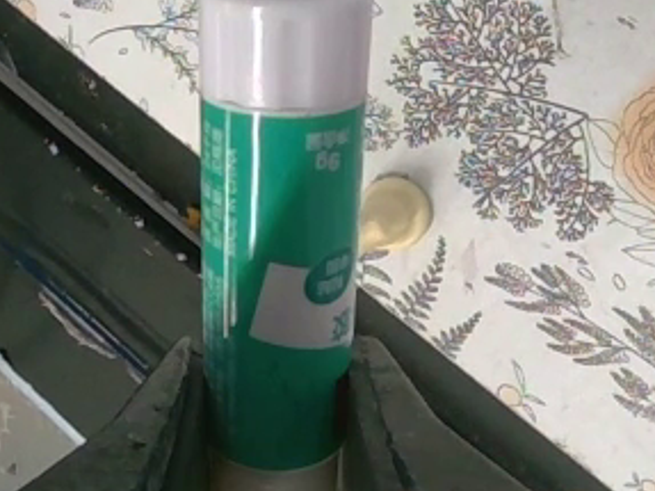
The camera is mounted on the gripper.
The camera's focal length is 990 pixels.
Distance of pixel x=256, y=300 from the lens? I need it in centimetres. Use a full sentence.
Pixel x=256, y=300 appears at a camera distance of 11.7 cm.
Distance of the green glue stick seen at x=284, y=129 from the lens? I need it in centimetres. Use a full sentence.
The green glue stick seen at x=284, y=129 appears at a camera distance of 10.7 cm.
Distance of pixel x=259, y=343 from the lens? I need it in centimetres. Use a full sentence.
Pixel x=259, y=343 appears at a camera distance of 11.9 cm.
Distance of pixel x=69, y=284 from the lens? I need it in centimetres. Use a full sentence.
Pixel x=69, y=284 appears at a camera distance of 42.5 cm.
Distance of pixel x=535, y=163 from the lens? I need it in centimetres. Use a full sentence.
Pixel x=535, y=163 appears at a camera distance of 30.3 cm.
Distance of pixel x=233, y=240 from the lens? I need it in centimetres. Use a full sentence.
Pixel x=233, y=240 appears at a camera distance of 11.5 cm.
